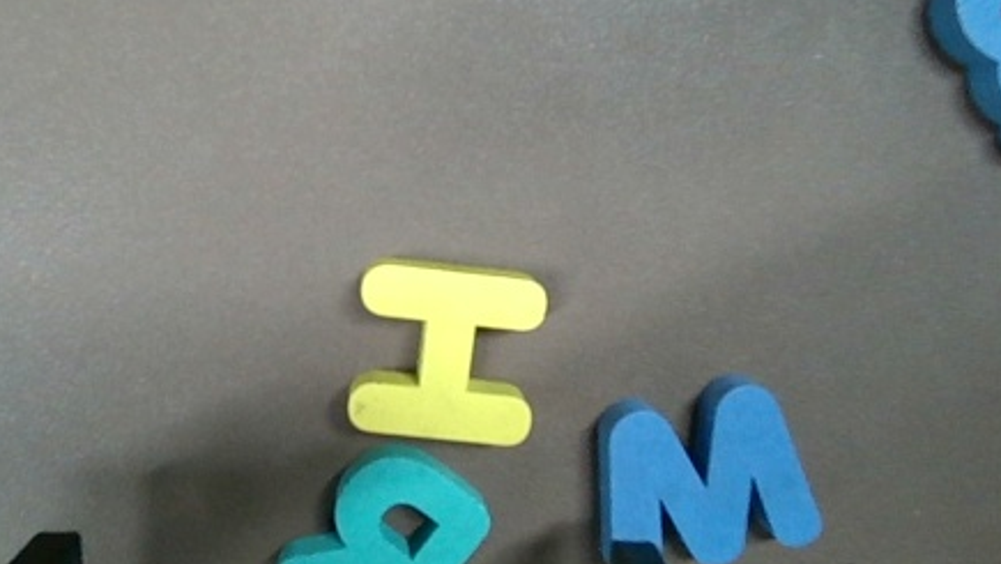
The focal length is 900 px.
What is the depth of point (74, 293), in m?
0.157
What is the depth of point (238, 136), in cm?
15.6
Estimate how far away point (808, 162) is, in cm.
16.1
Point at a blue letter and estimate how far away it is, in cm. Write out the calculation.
Position in the image: (746, 454)
Opposite edges: (600, 500), (795, 454)
Span in the image = sqrt((795 - 600)^2 + (500 - 454)^2) = 200 px
Physical span ≈ 3.5 cm
Distance = focal length * physical span / span in the image = 900 * 3.5 / 200 = 15.8 cm
